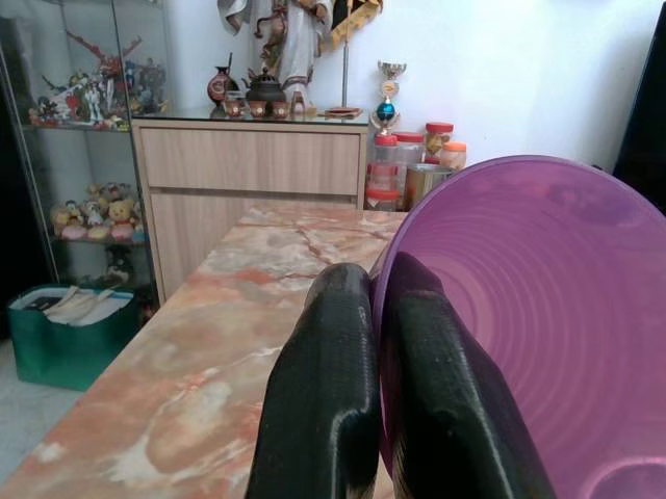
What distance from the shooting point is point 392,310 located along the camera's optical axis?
7.3 cm

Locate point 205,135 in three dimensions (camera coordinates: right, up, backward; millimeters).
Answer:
(-323, 276, -1020)

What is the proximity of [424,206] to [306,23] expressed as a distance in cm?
128.1

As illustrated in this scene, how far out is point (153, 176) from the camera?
1.07 metres

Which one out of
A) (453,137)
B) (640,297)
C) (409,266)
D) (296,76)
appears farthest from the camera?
(453,137)

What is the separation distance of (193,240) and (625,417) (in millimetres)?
1126

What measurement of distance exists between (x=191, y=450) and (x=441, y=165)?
118.9cm

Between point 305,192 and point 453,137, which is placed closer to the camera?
point 305,192

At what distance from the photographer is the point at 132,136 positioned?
1.05 m

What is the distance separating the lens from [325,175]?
1.03m

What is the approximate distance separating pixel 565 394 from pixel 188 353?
1.246ft

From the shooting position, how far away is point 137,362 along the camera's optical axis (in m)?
0.41

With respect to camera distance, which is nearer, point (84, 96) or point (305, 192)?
point (305, 192)

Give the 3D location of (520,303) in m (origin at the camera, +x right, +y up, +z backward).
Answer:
(0.062, -0.018, -0.141)

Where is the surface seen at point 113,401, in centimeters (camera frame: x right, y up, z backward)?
(-19.4, -13.4, -36.1)

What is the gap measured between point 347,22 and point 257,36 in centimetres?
32.2

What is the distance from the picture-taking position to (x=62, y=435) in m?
0.33

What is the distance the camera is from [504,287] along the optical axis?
144 mm

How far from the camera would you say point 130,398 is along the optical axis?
1.198ft

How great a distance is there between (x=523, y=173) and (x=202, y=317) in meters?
0.46

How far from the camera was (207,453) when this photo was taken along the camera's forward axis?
1.029 ft

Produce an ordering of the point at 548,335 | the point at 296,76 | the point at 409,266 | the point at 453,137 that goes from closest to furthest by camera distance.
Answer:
the point at 409,266, the point at 548,335, the point at 296,76, the point at 453,137

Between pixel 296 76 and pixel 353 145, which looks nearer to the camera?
pixel 353 145
